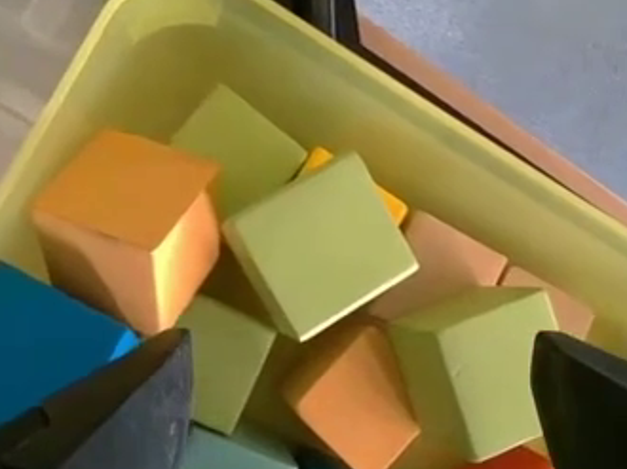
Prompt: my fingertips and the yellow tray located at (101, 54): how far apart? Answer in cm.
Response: about 7.7 cm

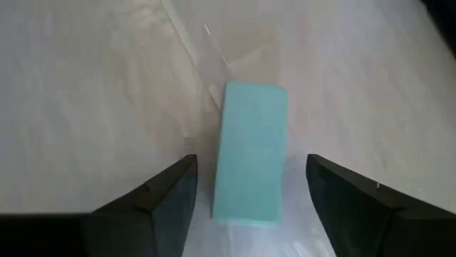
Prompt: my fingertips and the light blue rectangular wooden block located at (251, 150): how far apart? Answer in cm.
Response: about 1.2 cm

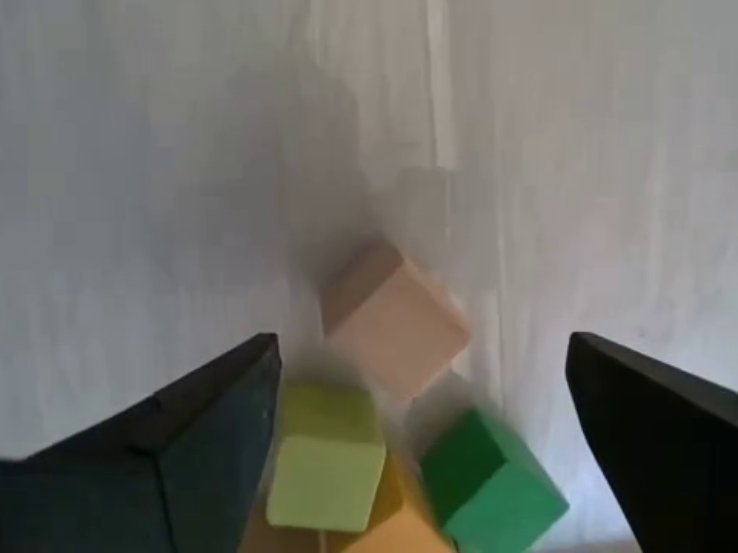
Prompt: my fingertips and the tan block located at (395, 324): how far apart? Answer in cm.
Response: about 2.6 cm

